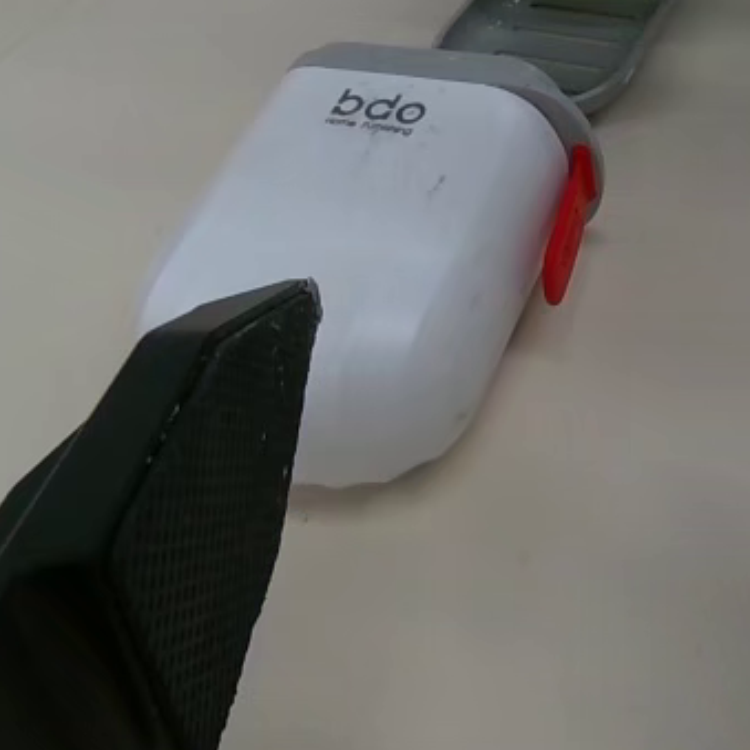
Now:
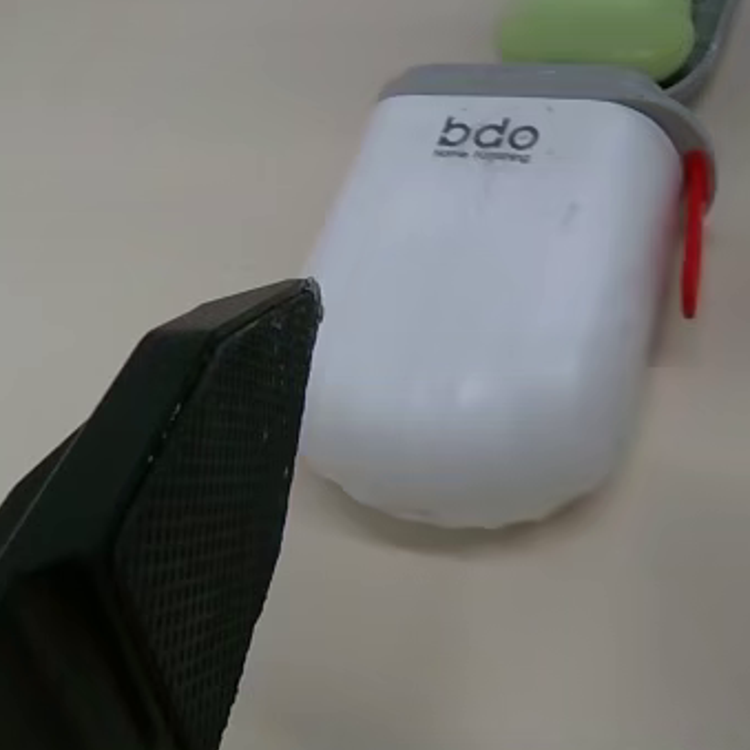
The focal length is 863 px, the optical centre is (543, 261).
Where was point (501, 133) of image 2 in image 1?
[391, 108]
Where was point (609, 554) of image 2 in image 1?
[435, 524]
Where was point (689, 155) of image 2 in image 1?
[574, 150]
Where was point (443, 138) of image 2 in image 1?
[337, 107]
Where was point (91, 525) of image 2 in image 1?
on the gripper
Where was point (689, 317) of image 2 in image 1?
[553, 303]
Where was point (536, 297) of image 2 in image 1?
[390, 261]
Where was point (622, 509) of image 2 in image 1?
[458, 483]
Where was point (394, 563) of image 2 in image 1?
hidden
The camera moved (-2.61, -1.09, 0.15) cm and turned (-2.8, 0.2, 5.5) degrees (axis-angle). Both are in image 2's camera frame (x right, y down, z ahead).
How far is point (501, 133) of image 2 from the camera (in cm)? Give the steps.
In image 1: (391, 108)
Lens distortion: small
With the camera's turn undone = (391, 108) rotated by (2.8, -0.2, -5.5) degrees = (370, 80)
Parallax in x = 370 − 501 = -131 px
Pixels from centre = 370 − 543 = -173 px
Depth = (focal length × move right − pixels from centre × move ahead) ÷ parallax = (863 × (-2.61) − (-173) × 0.15) ÷ (-131) = (-2252.43 − (-25.95)) ÷ (-131) = -2226.48 ÷ (-131) = 17.0 cm
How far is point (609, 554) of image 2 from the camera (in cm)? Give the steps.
In image 1: (435, 524)
Lens distortion: small
With the camera's turn undone = (435, 524) rotated by (2.8, -0.2, -5.5) degrees = (457, 488)
Parallax in x = 457 − 609 = -152 px
Pixels from centre = 457 − 543 = -86 px
Depth = (focal length × move right − pixels from centre × move ahead) ÷ parallax = (863 × (-2.61) − (-86) × 0.15) ÷ (-152) = (-2252.43 − (-12.9)) ÷ (-152) = -2239.53 ÷ (-152) = 14.7 cm
